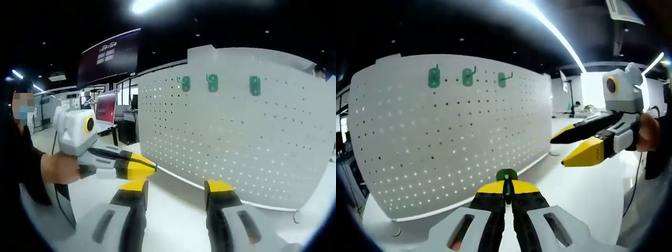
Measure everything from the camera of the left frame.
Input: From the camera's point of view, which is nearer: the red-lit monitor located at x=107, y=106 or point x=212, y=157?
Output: Point x=212, y=157.
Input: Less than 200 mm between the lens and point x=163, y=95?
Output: No.
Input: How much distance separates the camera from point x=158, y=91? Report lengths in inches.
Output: 14.1 in.
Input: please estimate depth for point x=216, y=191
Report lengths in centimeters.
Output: 7.5 cm.
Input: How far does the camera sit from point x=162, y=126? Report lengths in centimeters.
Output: 37.8 cm.
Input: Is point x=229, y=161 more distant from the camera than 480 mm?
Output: No.
